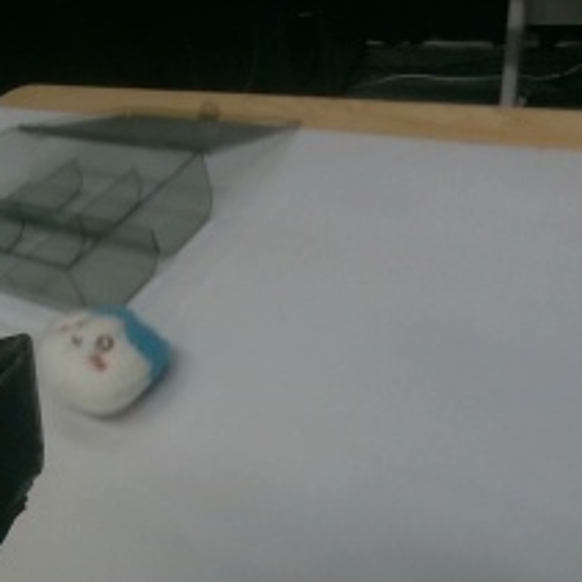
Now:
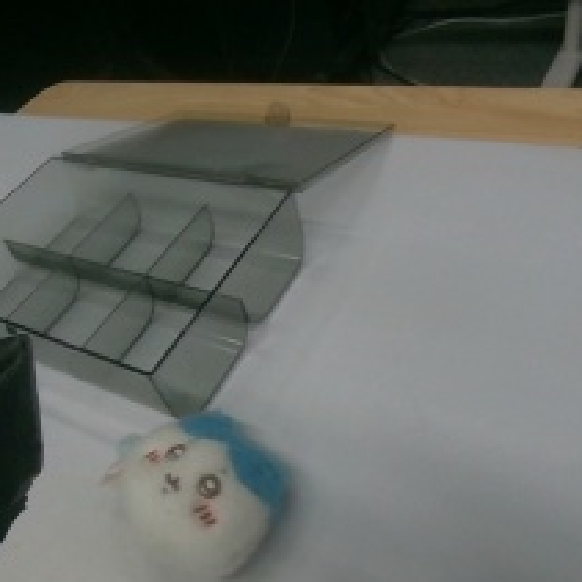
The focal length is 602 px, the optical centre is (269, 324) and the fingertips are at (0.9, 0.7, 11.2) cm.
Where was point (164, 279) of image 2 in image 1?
[93, 217]
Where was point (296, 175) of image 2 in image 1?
[207, 143]
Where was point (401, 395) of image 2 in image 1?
[273, 305]
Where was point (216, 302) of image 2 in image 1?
[132, 232]
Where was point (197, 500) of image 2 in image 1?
[94, 352]
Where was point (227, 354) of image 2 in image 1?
[139, 276]
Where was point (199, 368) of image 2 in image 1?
[116, 284]
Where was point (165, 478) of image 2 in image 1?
[71, 338]
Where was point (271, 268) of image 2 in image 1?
[183, 218]
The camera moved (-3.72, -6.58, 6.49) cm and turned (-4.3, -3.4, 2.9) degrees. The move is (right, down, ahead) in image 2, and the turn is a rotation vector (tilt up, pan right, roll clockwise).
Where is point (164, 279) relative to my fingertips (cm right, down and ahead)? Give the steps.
Match in image 1: (93, 217)
Lens distortion: small
Without the rotation = (93, 217) rotated by (4.3, 3.4, -2.9) degrees = (122, 180)
Disparity in y = 180 − 279 = -99 px
Pixels from centre = 180 − 324 = -144 px
Depth = (focal length × move down − pixels from centre × move ahead) ÷ disparity = (602 × (-6.58) − (-144) × 6.49) ÷ (-99) = (-3961.16 − (-934.56)) ÷ (-99) = -3026.6 ÷ (-99) = 30.6 cm
Right of the camera = (x − centre x) × depth ÷ focal length = (164 − 269) × 30.6 ÷ 602 = -5.3 cm
Down from the camera = (y − centre y) × depth ÷ focal length = (279 − 324) × 30.6 ÷ 602 = -2.3 cm
Offset = (right, down, depth) − fingertips = (-5.3, -2.3, 30.6) − (0.9, 0.7, 11.2) = (-6.2, -3.0, 19.4) cm
Between the fingers? no
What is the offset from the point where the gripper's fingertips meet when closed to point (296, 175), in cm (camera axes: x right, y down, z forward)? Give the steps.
Match in image 1: (207, 143)
Lens distortion: small
Without the rotation = (207, 143) rotated by (4.3, 3.4, -2.9) degrees = (231, 96)
Disparity in y = 96 − 175 = -79 px
Pixels from centre = 96 − 324 = -228 px
Depth = (focal length × move down − pixels from centre × move ahead) ÷ disparity = (602 × (-6.58) − (-228) × 6.49) ÷ (-79) = (-3961.16 − (-1479.72)) ÷ (-79) = -2481.44 ÷ (-79) = 31.4 cm
Right of the camera = (x − centre x) × depth ÷ focal length = (296 − 269) × 31.4 ÷ 602 = 1.4 cm
Down from the camera = (y − centre y) × depth ÷ focal length = (175 − 324) × 31.4 ÷ 602 = -7.8 cm
Offset = (right, down, depth) − fingertips = (1.4, -7.8, 31.4) − (0.9, 0.7, 11.2) = (0.5, -8.5, 20.2) cm
Between the fingers? no
